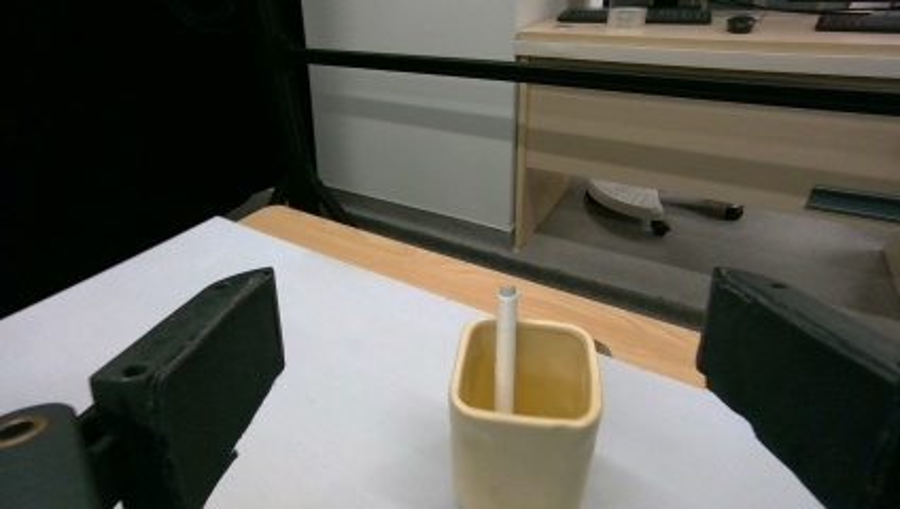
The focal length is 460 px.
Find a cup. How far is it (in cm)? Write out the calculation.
Location: (523, 435)
Endpoints: (451, 413), (599, 413)
Size in the image = 599 - 451 = 148 px
Actual size: about 7.7 cm
Depth = focal length * actual size / size in the image = 460 * 7.7 / 148 = 23.9 cm
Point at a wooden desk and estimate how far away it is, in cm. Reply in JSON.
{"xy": [720, 117], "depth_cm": 119.7}
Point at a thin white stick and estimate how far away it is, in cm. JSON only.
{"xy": [506, 348], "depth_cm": 28.6}
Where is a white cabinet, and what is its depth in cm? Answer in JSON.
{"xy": [414, 117], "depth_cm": 165.9}
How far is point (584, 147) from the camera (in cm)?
142.7
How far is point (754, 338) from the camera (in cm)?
8.1
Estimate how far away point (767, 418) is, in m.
0.079
